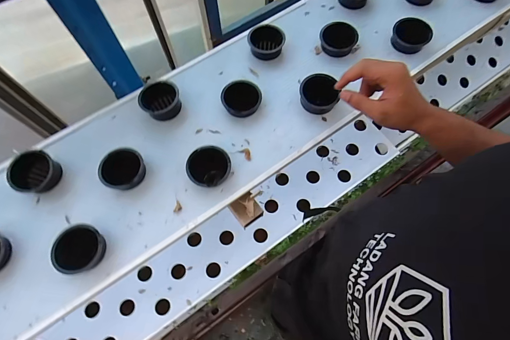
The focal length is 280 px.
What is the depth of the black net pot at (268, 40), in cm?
59.6
